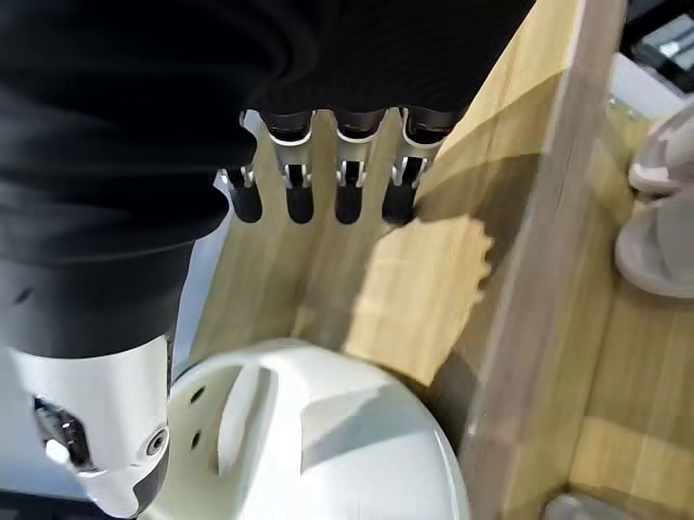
Question: Estimate depth: the point at (97, 452). A rough figure will do. Write numbers in words.
Answer: Eight centimetres

Question: If I'm looking through this camera, how far away is the point at (236, 165)? A rough figure will do. Write numbers in words.
Answer: Six centimetres

Question: please estimate depth for the point at (355, 441)
A rough figure will do. Write numbers in words.
Answer: Ten centimetres

Question: Where along the depth axis is the point at (72, 365), counting from the camera? A rough figure will do. Write numbers in words.
Answer: Seven centimetres

